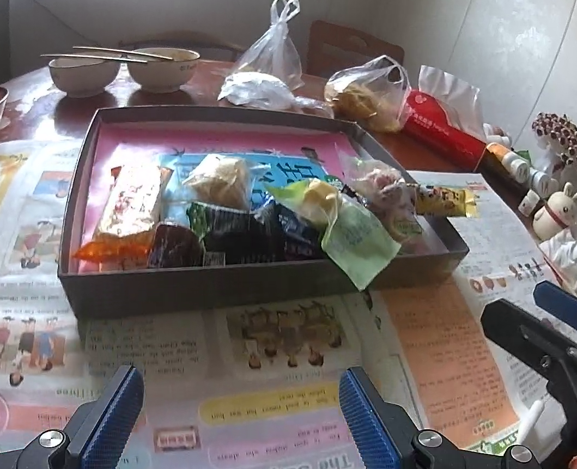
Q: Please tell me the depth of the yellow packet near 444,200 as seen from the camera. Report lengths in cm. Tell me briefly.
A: The yellow packet near 444,200 sits about 27.2 cm away.
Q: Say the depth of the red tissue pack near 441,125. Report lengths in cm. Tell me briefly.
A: Roughly 54.1 cm.
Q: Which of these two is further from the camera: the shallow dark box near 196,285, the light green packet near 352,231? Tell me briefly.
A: I think the light green packet.
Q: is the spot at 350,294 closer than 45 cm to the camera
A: Yes.
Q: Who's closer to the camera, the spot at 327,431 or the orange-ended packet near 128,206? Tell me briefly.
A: I'd say the spot at 327,431.
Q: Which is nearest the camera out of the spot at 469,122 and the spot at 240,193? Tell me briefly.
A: The spot at 240,193 is closer.
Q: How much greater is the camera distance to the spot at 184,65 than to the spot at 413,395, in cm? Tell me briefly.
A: My estimate is 23.7 cm.
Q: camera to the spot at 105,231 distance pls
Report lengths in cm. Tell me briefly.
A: Maybe 17.5 cm.
